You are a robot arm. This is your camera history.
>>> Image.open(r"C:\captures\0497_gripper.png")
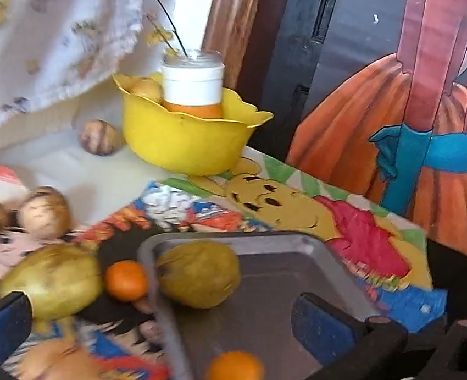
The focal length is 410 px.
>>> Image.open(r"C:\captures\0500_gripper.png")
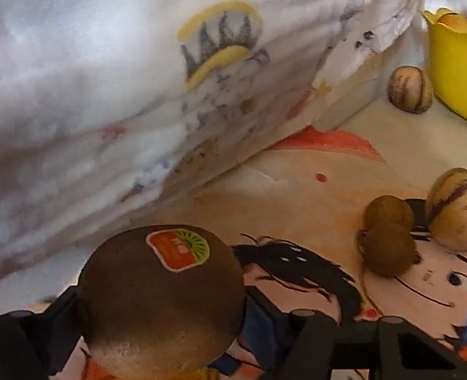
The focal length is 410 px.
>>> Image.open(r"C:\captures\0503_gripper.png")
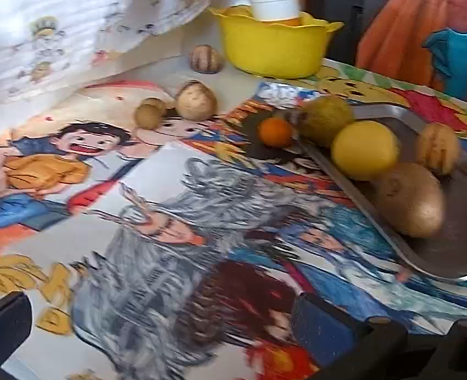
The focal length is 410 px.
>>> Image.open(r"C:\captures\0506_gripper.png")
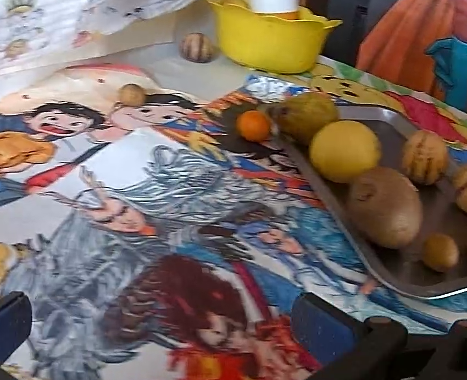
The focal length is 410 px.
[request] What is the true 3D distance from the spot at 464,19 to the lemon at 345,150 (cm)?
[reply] Approximately 73.8 centimeters.
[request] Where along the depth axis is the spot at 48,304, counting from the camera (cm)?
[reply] Approximately 17.1 centimeters.
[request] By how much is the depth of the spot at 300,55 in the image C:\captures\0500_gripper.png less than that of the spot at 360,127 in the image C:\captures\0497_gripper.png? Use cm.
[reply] 70.4 centimeters.
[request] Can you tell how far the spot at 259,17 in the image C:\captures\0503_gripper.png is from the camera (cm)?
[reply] Approximately 60.4 centimeters.
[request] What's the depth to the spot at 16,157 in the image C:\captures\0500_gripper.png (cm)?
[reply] Approximately 6.2 centimeters.
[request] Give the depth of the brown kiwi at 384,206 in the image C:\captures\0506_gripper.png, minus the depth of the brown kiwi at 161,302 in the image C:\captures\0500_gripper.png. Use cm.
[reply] 14.0 centimeters.
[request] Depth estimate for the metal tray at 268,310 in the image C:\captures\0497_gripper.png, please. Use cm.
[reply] Approximately 34.0 centimeters.
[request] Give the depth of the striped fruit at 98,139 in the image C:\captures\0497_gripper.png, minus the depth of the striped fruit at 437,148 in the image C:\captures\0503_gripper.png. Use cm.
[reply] 14.3 centimeters.
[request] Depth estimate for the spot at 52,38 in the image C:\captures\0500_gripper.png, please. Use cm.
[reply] Approximately 5.9 centimeters.
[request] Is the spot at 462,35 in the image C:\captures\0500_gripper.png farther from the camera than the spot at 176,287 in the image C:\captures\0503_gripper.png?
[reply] Yes.
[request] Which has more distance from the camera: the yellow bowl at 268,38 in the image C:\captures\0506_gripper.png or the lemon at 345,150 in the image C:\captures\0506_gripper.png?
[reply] The yellow bowl.
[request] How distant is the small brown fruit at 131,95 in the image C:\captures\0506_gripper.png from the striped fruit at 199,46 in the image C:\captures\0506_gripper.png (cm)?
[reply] Approximately 23.6 centimeters.
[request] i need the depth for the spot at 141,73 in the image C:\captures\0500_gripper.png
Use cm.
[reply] Approximately 7.6 centimeters.
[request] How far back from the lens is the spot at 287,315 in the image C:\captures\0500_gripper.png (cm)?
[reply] Approximately 11.1 centimeters.
